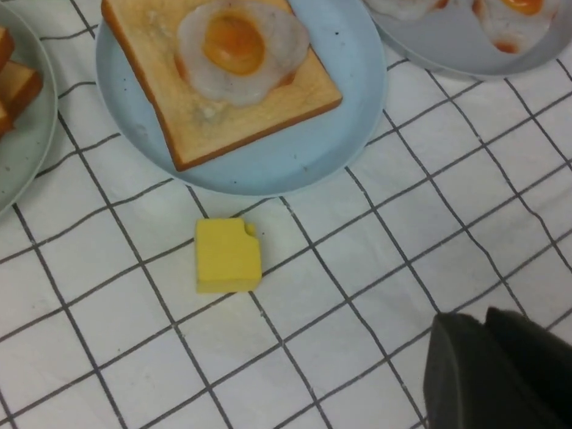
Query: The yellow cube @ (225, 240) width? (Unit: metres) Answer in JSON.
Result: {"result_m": 0.04}
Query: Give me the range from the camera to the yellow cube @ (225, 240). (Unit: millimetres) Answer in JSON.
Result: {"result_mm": 303}
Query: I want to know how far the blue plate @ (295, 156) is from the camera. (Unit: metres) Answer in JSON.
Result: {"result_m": 0.36}
